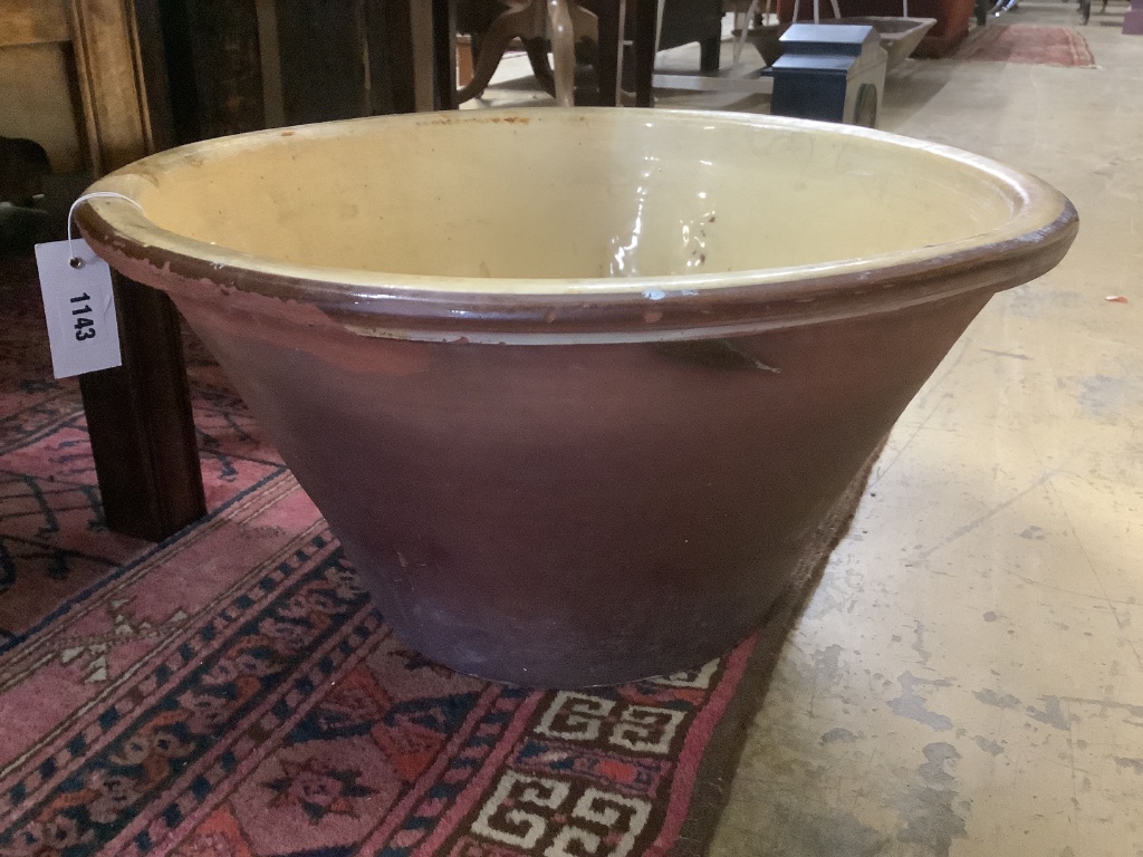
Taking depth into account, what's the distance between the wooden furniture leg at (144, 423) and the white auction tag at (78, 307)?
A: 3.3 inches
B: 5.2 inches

B: 5.2 inches

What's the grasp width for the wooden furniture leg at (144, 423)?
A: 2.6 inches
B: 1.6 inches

A: 2.6 inches

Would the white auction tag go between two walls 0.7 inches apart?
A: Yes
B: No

B: No

